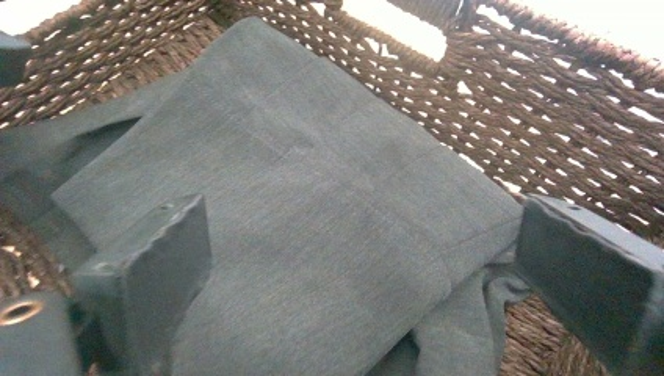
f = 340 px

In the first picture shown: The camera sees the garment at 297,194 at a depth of 19.0 cm.
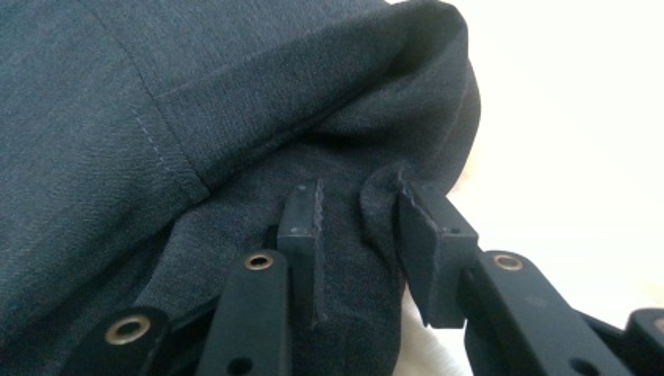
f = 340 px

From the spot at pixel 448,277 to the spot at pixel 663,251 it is 9.9 cm.
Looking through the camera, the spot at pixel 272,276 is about 6.4 cm away.
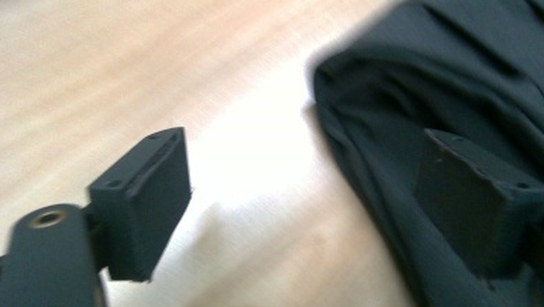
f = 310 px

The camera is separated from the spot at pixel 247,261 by 13.4 cm.
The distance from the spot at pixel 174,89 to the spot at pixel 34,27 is 8.6 cm.
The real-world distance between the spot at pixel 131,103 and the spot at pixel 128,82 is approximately 1.3 cm.
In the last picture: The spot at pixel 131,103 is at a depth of 15.8 cm.
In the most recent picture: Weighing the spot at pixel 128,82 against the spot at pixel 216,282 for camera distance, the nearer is the spot at pixel 216,282.
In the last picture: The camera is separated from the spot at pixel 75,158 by 14.6 cm.
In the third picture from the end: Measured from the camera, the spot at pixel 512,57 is 17.3 cm away.
